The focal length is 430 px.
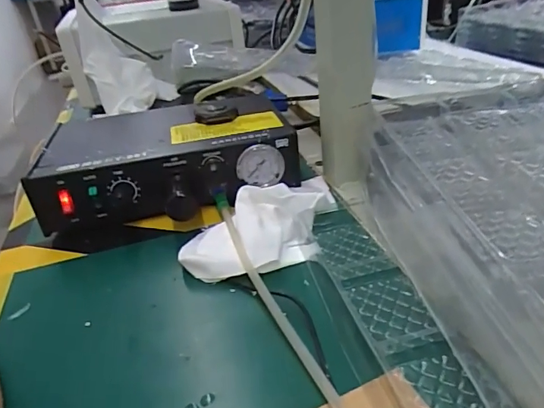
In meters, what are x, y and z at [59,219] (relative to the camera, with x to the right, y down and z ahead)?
(-0.184, 0.014, 0.385)

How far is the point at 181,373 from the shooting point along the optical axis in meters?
0.262

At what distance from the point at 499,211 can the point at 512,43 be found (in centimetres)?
69.9

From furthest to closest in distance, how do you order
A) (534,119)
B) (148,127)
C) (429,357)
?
(148,127) → (534,119) → (429,357)

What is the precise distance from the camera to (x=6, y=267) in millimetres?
374

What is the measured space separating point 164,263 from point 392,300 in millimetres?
181

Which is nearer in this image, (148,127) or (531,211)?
(531,211)

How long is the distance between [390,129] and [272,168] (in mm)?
117

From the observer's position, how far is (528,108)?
1.194 ft

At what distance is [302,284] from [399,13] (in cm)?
69.2

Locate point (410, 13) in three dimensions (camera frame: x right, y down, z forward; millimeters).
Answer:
(272, -373, 827)

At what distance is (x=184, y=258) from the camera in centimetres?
33.2

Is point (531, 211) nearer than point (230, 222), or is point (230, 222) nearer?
point (531, 211)

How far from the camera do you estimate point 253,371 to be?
25.3 centimetres

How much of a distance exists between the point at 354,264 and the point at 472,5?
0.790 metres

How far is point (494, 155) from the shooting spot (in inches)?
11.95

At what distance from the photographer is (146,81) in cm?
67.5

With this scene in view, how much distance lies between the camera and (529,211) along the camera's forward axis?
0.801 ft

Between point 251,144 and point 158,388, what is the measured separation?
0.219m

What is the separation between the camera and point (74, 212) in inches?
15.27

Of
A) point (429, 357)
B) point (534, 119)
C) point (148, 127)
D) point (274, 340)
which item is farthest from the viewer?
point (148, 127)

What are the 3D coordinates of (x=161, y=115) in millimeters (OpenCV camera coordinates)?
(-128, -103, 507)

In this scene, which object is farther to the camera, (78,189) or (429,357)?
(78,189)
